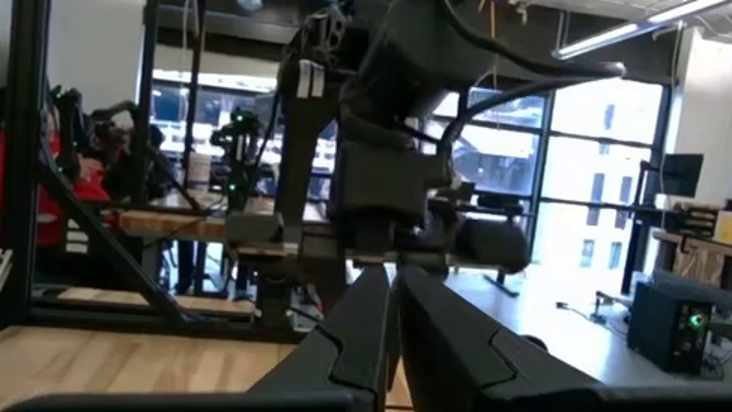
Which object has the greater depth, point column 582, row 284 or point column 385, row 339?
point column 582, row 284
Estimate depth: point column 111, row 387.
approx. 0.54 m
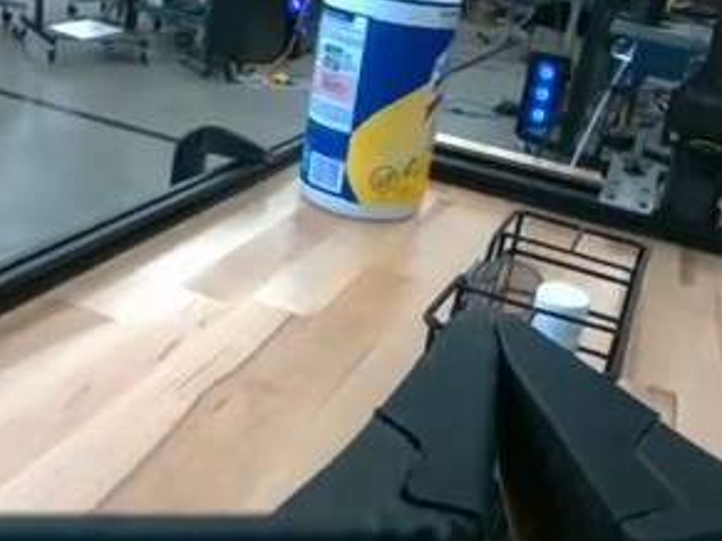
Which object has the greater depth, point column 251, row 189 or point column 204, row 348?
point column 251, row 189
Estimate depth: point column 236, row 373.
approx. 0.46 m
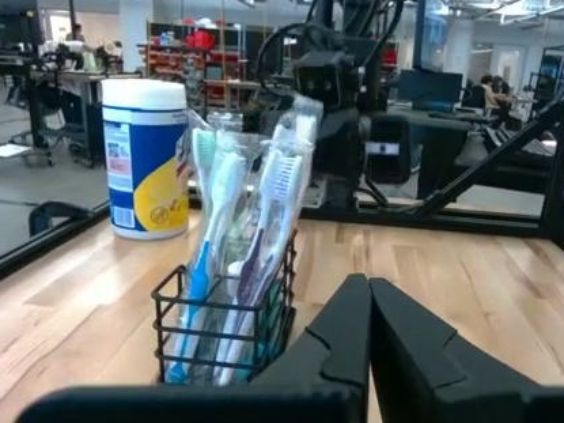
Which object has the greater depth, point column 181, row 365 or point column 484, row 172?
point column 484, row 172
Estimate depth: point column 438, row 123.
approx. 1.22 m
